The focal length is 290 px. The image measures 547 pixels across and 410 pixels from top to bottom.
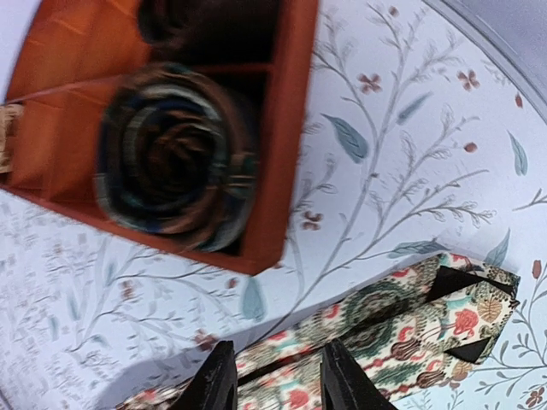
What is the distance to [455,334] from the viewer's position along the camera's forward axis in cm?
12.1

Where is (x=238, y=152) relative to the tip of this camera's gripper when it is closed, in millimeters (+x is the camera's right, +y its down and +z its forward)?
(-14, -69, 3)

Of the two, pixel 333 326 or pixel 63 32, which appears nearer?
pixel 333 326

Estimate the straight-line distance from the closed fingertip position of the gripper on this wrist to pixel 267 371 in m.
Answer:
0.081

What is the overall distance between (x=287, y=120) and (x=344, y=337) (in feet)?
0.390

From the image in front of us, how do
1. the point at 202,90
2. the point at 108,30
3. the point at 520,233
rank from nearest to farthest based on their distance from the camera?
the point at 202,90, the point at 520,233, the point at 108,30

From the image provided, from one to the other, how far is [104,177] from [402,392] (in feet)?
0.656

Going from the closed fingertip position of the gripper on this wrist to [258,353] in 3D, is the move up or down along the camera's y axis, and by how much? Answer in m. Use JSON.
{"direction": "down", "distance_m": 0.036}

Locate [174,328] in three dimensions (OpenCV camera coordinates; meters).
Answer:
(-0.072, 0.090, 0.187)

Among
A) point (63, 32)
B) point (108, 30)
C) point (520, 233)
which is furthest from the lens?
point (63, 32)

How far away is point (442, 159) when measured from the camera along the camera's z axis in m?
0.142

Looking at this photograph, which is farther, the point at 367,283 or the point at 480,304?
the point at 367,283

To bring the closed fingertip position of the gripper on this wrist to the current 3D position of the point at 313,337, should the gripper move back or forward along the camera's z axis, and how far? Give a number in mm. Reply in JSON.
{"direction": "forward", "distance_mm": 59}

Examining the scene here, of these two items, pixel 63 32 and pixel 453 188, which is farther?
pixel 63 32

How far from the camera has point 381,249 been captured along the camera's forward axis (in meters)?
0.150

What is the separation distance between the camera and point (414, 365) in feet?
0.426

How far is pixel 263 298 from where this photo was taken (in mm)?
169

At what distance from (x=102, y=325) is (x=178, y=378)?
0.086m

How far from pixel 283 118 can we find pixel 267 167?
2.5 centimetres

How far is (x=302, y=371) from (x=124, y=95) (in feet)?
0.574

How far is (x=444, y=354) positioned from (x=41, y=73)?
1.287ft

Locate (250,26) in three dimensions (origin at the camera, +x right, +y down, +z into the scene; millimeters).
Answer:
(-11, -81, 118)

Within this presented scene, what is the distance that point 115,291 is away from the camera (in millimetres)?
205

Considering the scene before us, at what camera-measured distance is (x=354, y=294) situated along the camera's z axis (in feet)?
0.492

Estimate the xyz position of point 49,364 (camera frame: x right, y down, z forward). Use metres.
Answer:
(-0.279, 0.199, 0.245)

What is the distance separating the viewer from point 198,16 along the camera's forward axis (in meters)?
0.109

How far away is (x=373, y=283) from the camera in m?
0.148
